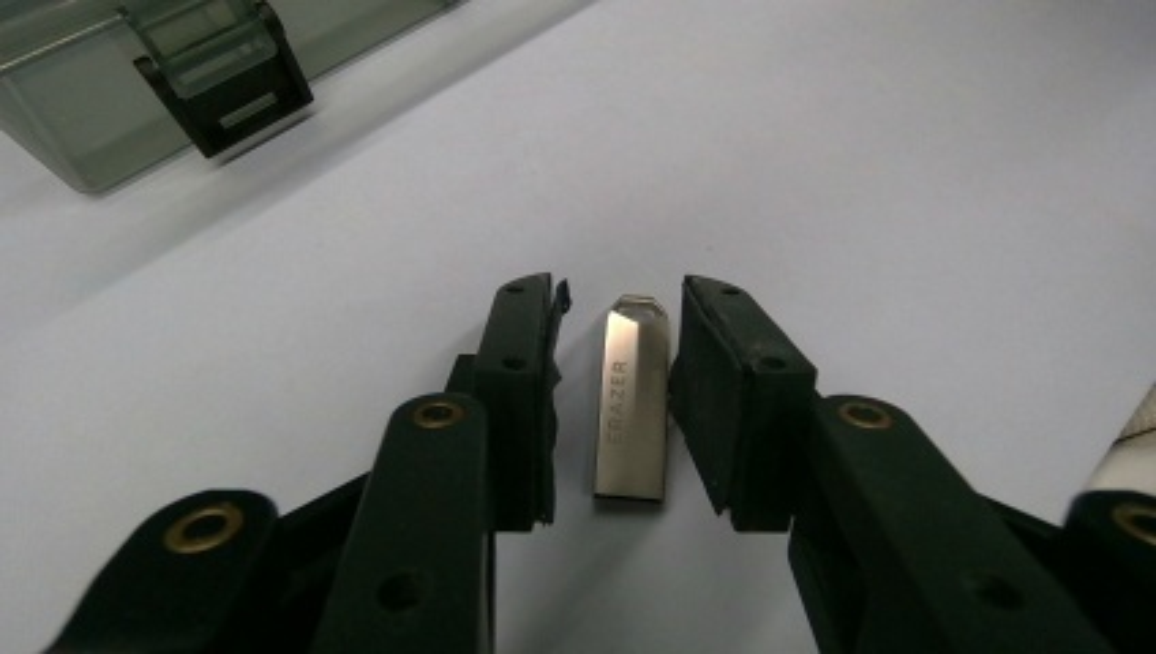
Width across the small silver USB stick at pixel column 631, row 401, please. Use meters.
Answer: 0.012 m
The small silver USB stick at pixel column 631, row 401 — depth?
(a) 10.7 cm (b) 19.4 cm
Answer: a
